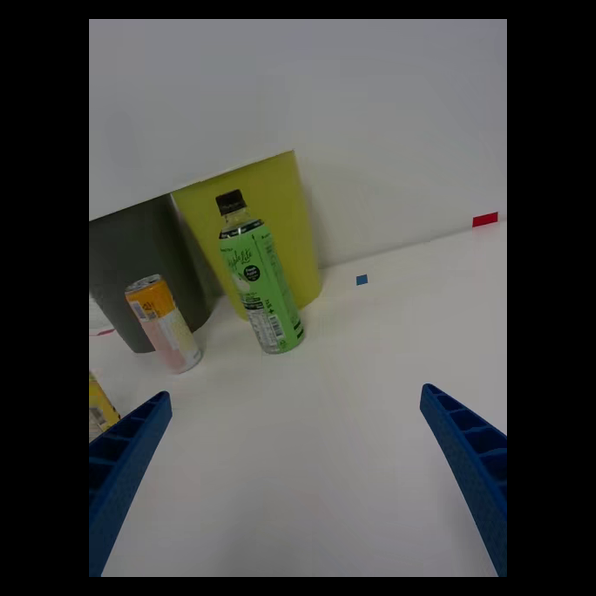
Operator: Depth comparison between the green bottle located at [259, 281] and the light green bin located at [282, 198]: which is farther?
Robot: the light green bin
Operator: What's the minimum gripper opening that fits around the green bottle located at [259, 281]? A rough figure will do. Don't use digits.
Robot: six centimetres
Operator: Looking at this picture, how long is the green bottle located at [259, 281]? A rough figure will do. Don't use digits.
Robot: twenty centimetres
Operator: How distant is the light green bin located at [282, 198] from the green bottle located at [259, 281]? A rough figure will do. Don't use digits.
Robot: fifteen centimetres
